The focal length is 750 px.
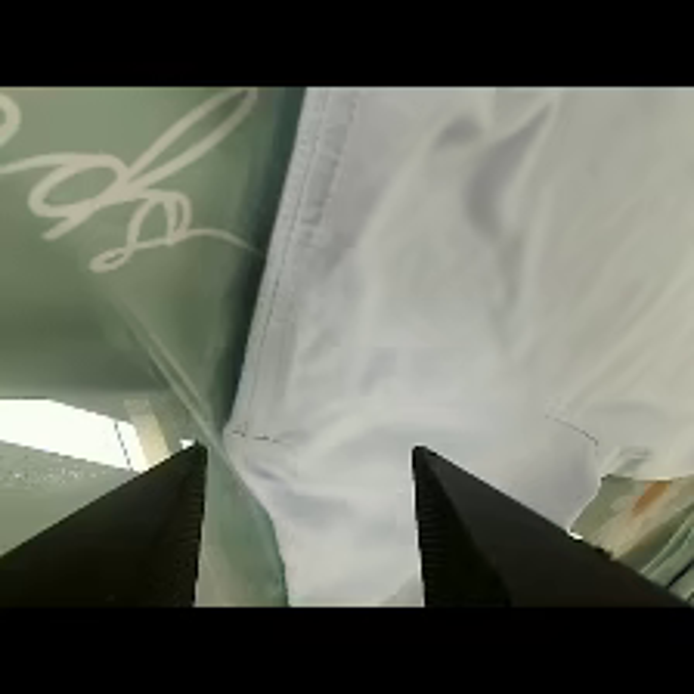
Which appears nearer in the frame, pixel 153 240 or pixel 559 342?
pixel 153 240

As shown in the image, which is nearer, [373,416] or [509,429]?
[373,416]

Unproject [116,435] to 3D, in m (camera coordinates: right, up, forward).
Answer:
(-0.049, -0.018, 0.177)

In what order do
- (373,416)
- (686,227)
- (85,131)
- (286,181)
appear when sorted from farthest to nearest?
(686,227) → (373,416) → (286,181) → (85,131)

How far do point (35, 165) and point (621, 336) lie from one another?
252 mm

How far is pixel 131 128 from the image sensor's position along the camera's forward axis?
0.438 ft

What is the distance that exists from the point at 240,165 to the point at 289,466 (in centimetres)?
10.5

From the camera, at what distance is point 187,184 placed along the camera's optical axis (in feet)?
0.483

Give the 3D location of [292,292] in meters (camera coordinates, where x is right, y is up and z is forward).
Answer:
(-0.008, 0.016, 0.183)

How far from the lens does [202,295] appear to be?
6.59 inches

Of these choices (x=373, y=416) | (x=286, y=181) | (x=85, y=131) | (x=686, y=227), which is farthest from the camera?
(x=686, y=227)

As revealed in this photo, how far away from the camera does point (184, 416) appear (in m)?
0.187

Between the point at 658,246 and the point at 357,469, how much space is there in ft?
0.470

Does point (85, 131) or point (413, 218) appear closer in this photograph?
point (85, 131)

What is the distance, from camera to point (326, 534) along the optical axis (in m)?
0.266

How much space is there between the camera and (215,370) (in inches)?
7.26

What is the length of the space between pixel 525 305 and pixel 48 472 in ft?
0.522

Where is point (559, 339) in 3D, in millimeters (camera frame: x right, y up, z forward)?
(88, 7, 278)

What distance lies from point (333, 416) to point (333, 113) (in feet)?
0.315

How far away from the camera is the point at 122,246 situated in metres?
0.147

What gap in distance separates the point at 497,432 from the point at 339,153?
16.4cm

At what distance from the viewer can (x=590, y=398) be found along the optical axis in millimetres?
329

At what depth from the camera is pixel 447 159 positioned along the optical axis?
0.187 m
